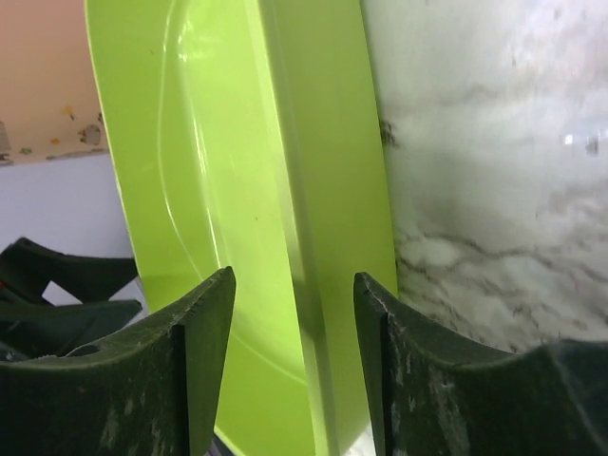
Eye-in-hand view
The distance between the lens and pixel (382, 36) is 7 inches.
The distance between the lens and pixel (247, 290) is 14 inches.
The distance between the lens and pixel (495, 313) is 6 inches.
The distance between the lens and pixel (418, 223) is 7 inches.
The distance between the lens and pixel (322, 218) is 6 inches.
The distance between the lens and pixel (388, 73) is 7 inches.
